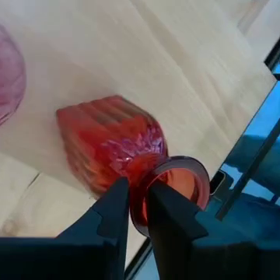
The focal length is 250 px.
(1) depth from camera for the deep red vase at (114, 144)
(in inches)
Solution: I'd say 4.8 inches.
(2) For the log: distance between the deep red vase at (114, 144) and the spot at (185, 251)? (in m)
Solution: About 0.068 meters apart.
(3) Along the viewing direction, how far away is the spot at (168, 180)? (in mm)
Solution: Approximately 106 millimeters.
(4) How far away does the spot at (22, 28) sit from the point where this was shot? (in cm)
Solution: Its depth is about 15.4 centimeters.
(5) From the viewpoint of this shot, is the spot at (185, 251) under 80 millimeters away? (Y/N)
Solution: Y
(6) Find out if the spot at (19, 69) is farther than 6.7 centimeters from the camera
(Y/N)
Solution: Y
